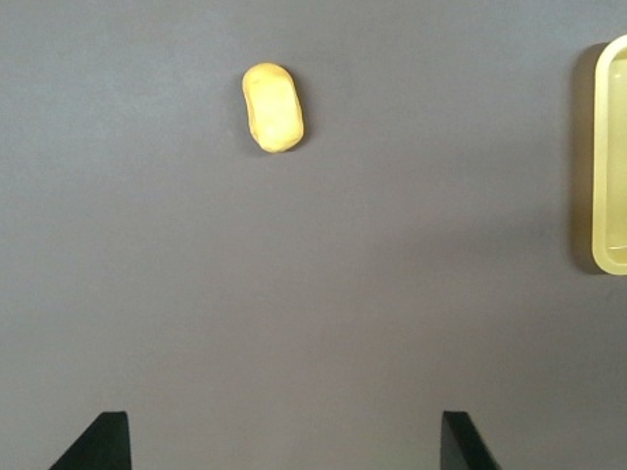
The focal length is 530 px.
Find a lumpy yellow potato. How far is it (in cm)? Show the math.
Location: (268, 85)
Edges: (265, 62), (281, 151)
Size in the image = √((281 - 265)² + (151 - 62)²) = 90 px
True size ≈ 8.9 cm
Depth = focal length × true size / size in the image = 530 × 8.9 / 90 = 52.4 cm
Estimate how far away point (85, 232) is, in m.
0.62
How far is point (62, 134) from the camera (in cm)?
59.7
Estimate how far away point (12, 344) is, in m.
0.66
